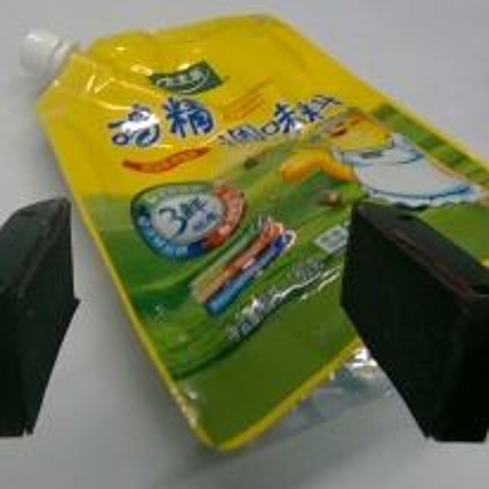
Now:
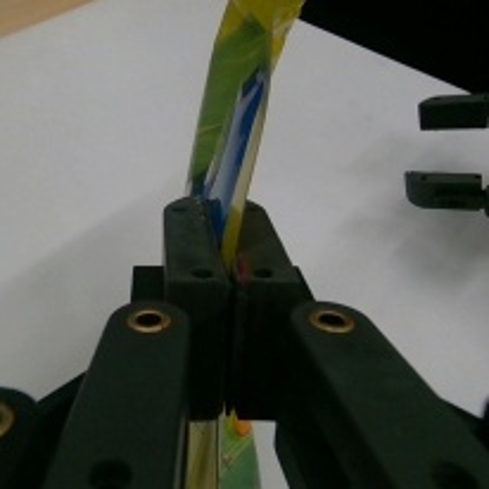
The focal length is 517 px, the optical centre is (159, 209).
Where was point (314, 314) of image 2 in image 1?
on the gripper
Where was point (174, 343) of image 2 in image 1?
on the gripper
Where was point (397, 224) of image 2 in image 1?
out of view
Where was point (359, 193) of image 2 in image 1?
out of view
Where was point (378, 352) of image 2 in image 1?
on the gripper
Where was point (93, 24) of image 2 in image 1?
out of view
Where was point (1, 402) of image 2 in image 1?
on the gripper
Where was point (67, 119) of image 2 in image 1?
out of view
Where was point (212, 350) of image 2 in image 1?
on the gripper
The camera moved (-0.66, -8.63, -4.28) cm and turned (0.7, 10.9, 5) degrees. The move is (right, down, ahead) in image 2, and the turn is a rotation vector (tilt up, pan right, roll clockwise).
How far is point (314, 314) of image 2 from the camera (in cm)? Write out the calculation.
Match in image 1: it moves with the camera, so can't triangulate
Depth ≈ 7.3 cm
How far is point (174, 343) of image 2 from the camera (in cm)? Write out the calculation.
Match in image 1: it moves with the camera, so can't triangulate
Depth ≈ 6.6 cm
